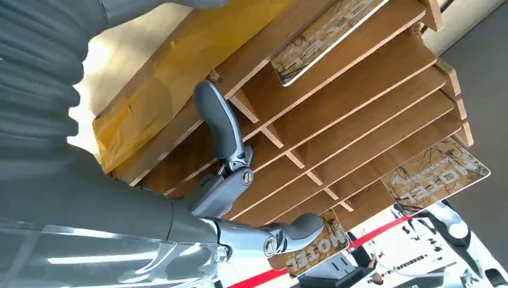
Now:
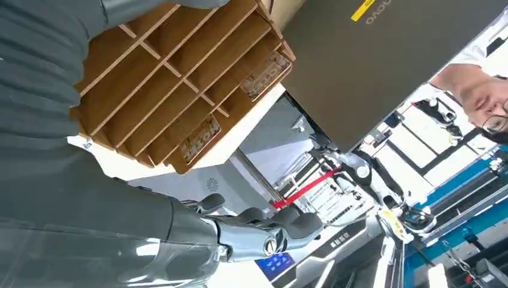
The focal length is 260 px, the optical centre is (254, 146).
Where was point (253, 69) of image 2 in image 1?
[408, 161]
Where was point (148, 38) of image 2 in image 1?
[271, 114]
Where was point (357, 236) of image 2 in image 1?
out of view
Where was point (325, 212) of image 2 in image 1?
[391, 256]
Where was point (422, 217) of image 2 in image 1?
out of view
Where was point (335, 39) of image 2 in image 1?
out of view
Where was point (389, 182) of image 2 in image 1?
[495, 250]
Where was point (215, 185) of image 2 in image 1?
hidden
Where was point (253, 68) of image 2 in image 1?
[407, 159]
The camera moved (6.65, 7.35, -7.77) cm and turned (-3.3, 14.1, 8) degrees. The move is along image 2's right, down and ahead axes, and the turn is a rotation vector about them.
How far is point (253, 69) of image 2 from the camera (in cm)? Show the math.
In image 1: (408, 161)
Lens distortion: small
Corrected for the turn = (408, 161) rotated by (3.3, -14.1, -8) degrees = (331, 130)
Disparity in x = 331 - 253 = 78 px
Pixels from centre = 331 - 254 = 77 px
Depth = (focal length * move right - pixels from centre * move ahead) / disparity = (260 * 6.65 - 77 * (-7.77)) / 78 = (1729 - (-598.29)) / 78 = 2327.29 / 78 = 29.8 cm
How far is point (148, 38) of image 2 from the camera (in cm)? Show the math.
In image 1: (271, 114)
Lens distortion: small
Corrected for the turn = (271, 114) rotated by (3.3, -14.1, -8) degrees = (201, 100)
Disparity in y = 100 - 38 = 62 px
Pixels from centre = 100 - 146 = -46 px
Depth = (focal length * move down - pixels from centre * move ahead) / disparity = (260 * 7.35 - (-46) * (-7.77)) / 62 = (1911 - 357.42) / 62 = 1553.58 / 62 = 25.1 cm
